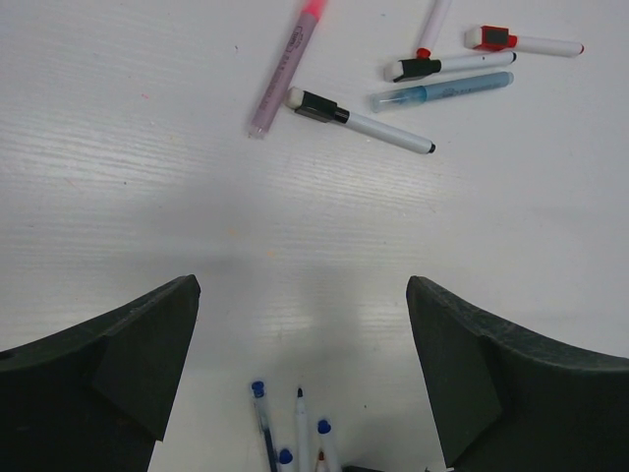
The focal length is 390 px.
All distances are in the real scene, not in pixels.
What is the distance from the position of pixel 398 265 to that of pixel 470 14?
0.191m

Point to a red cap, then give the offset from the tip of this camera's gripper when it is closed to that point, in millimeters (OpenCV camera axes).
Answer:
[488,37], offset (129, -163, 124)

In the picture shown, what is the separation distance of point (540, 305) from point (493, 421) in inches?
11.94

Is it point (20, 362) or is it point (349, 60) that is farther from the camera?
point (349, 60)

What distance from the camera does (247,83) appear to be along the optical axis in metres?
0.232

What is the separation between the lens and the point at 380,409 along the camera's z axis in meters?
0.293

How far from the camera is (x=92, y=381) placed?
0.080 meters

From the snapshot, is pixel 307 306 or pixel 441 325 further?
pixel 307 306

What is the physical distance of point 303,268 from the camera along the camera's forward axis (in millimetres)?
259

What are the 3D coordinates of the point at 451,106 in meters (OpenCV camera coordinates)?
(0.099, -0.099, 0.281)

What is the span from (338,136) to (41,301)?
0.201m

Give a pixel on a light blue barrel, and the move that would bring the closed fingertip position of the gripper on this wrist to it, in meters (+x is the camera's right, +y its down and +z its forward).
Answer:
[442, 91], offset (0.094, -0.121, 0.118)

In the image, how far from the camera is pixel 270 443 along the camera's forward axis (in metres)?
0.262

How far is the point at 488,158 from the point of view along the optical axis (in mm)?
298

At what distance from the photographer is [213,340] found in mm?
245

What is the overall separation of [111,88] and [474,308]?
214 mm

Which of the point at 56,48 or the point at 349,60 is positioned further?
the point at 349,60

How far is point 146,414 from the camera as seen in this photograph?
105 mm

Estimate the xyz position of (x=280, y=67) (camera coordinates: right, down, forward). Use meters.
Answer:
(-0.023, -0.107, 0.235)
